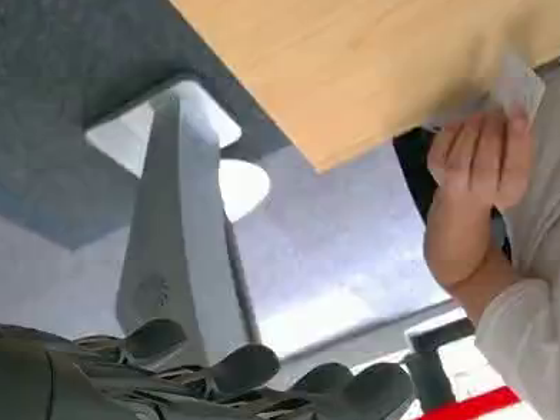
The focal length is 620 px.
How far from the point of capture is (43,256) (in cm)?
195.4

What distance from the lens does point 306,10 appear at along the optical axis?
0.438 m

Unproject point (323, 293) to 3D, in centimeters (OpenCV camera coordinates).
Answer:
(18.8, 36.8, 272.2)

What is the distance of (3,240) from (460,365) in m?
2.371

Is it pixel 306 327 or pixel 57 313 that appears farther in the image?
pixel 306 327

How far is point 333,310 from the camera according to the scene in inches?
114.85

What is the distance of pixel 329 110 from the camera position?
0.534 m

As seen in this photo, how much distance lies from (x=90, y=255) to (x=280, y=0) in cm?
173.4

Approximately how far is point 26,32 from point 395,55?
1.006 meters

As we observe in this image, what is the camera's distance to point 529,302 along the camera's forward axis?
2.230ft

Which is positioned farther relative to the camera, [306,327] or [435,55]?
[306,327]

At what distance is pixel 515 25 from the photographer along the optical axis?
508 mm

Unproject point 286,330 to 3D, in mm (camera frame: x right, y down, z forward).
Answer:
(28, 585, 2989)

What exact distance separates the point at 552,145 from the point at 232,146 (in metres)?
1.093

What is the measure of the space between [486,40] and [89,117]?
1.176 meters

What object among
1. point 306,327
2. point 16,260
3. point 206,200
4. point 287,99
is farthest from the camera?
point 306,327

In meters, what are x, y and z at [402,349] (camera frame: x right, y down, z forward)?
(0.641, 0.737, 3.287)

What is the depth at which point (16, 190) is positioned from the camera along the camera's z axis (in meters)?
1.658

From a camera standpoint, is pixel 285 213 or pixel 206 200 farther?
pixel 285 213

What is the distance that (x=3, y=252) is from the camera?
1.880m

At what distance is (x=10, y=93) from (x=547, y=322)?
120.5 cm

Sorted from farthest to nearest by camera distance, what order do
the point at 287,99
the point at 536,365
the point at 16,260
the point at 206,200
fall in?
1. the point at 16,260
2. the point at 206,200
3. the point at 536,365
4. the point at 287,99

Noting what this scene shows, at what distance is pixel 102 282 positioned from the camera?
2.174 meters
